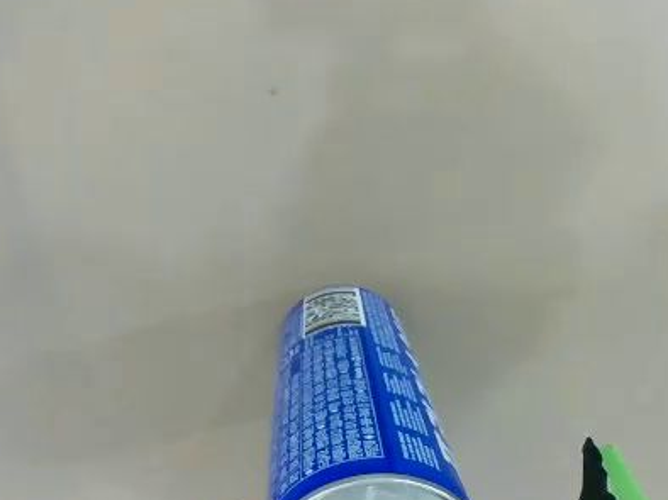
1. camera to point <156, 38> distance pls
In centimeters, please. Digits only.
22.0
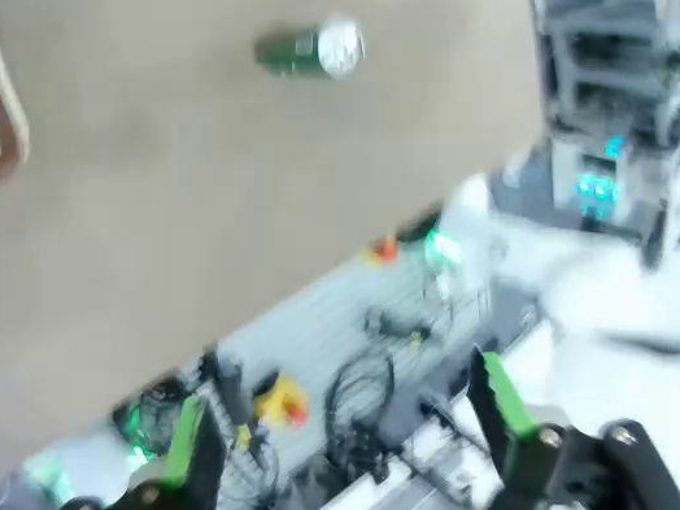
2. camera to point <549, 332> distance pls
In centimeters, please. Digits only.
127.5
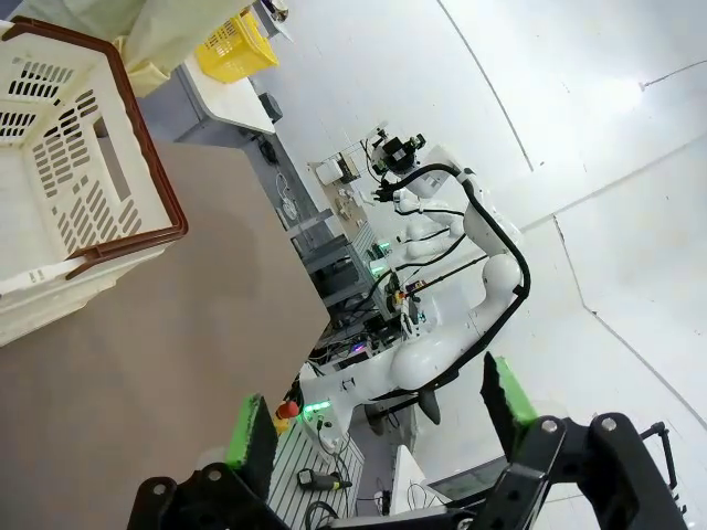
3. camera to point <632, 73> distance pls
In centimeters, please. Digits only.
338.1
